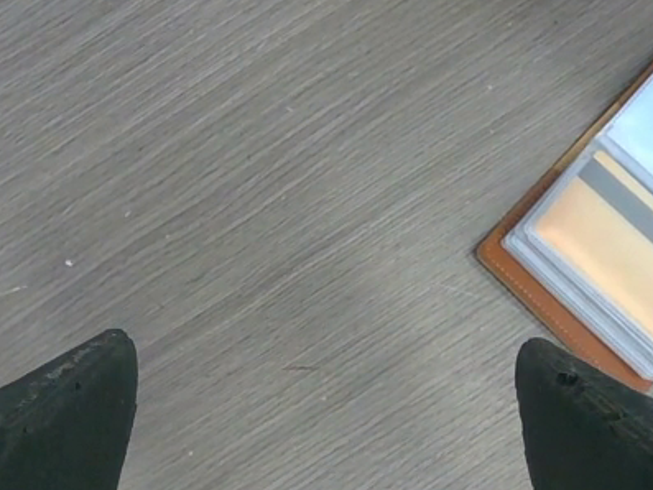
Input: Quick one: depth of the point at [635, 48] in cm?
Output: About 34.2 centimetres
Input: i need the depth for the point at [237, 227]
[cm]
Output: About 34.0 centimetres
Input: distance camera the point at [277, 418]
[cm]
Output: About 33.4 centimetres
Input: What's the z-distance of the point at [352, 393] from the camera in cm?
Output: About 33.4 centimetres
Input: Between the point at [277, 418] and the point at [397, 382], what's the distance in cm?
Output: About 5.9 centimetres
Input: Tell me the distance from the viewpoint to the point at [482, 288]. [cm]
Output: About 33.6 centimetres
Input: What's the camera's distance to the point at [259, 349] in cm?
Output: About 33.6 centimetres
